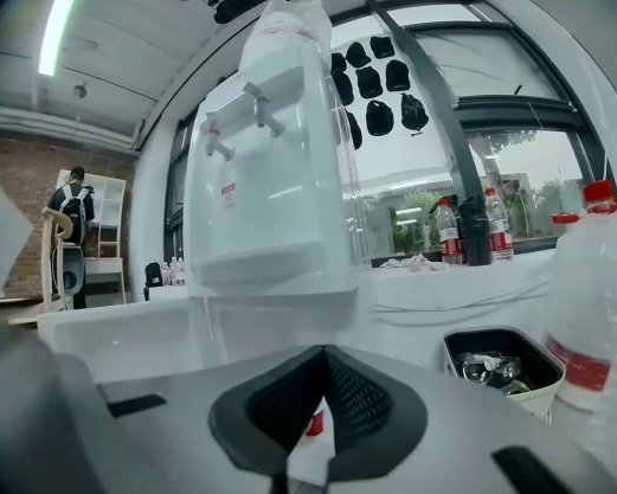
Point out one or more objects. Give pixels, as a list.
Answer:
- red cup (316, 423)

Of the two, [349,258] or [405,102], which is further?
[405,102]

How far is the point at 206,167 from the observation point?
32.6 cm

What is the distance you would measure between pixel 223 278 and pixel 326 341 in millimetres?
161

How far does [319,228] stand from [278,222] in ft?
0.245

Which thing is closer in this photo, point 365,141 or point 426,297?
point 426,297

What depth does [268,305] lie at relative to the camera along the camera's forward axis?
265mm

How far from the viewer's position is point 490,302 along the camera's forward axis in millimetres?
296

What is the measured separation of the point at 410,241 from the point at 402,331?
48.2 centimetres

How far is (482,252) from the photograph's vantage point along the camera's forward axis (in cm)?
35.9

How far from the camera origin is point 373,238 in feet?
2.716

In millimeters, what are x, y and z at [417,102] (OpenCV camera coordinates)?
(497, -712, 644)

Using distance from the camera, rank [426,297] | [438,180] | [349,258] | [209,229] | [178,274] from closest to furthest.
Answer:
1. [349,258]
2. [209,229]
3. [426,297]
4. [438,180]
5. [178,274]

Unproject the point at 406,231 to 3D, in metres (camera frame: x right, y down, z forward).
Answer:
(0.451, -0.077, 0.753)

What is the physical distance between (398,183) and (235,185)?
73.1 centimetres

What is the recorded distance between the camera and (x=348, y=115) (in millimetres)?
857

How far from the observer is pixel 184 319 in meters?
0.284

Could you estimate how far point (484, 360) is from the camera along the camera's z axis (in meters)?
0.244
